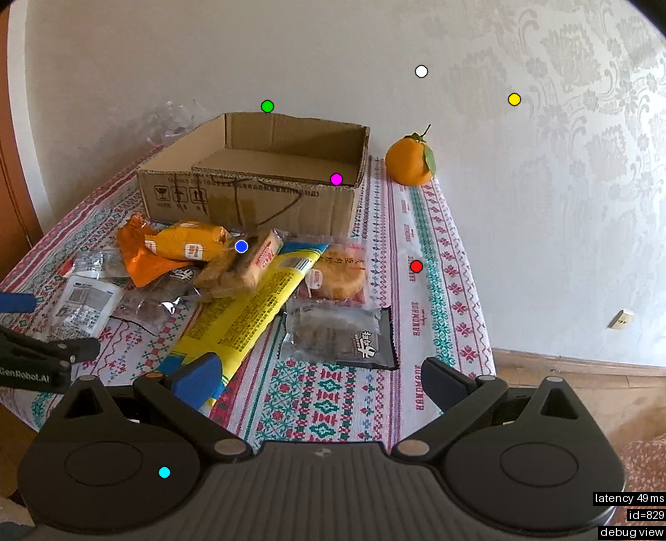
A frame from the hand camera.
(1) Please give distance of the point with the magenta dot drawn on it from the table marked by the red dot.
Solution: ~7.1 in
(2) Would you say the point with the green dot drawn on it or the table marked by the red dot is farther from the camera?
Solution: I think the point with the green dot drawn on it.
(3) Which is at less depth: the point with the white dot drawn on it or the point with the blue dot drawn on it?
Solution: The point with the blue dot drawn on it, by the look of it.
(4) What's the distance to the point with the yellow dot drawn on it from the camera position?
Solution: Somewhere near 16.0 in.
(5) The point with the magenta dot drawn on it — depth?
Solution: 16.6 in from the camera.
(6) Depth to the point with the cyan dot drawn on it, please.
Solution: Somewhere near 1.7 in.
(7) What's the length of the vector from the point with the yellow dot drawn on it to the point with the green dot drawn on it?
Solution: ~18.2 in
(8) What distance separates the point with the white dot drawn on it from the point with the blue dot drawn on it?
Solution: Roughly 17.3 in in a straight line.
